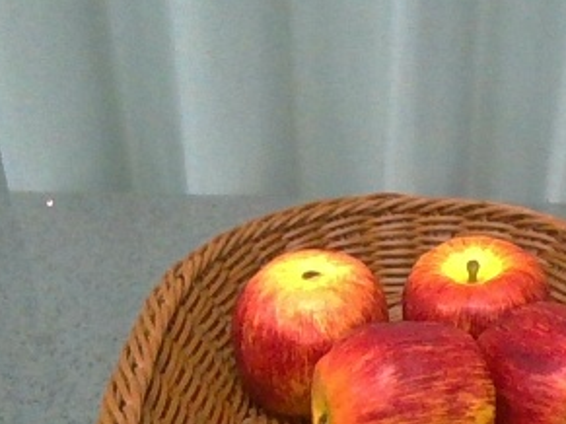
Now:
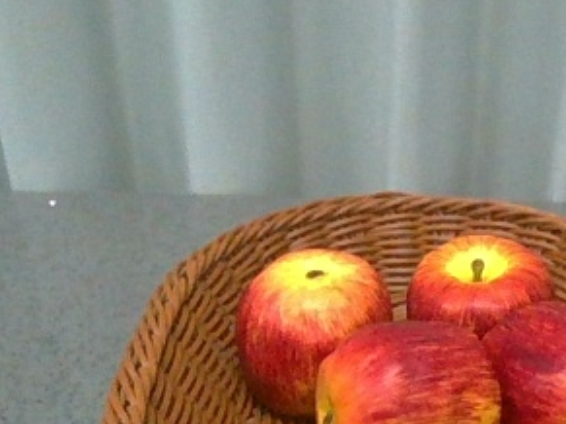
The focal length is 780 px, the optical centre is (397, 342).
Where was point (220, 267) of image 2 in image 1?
[217, 268]
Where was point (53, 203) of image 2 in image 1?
[50, 203]
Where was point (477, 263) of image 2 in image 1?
[472, 264]
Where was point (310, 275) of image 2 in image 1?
[306, 275]
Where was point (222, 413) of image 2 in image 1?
[218, 413]
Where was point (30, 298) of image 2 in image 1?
[27, 299]
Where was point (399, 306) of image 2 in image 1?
[395, 307]
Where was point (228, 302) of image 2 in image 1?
[224, 303]
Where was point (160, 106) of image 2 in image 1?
[157, 106]
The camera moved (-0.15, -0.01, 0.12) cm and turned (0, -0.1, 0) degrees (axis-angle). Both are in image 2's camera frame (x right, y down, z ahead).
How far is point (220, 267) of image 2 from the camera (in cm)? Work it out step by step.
Match in image 1: (217, 268)
Lens distortion: small
Without the rotation = (217, 268) rotated by (0, 0.1, 0) degrees = (218, 268)
Parallax in x = 218 - 220 = -2 px, too small to triangulate
Estimated depth ≈ 37.6 cm
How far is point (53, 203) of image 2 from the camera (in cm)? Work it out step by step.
Match in image 1: (50, 203)
Lens distortion: small
Without the rotation = (50, 203) rotated by (0, 0.1, 0) degrees = (52, 203)
Parallax in x = 52 - 53 = -1 px, too small to triangulate
Estimated depth ≈ 62.3 cm
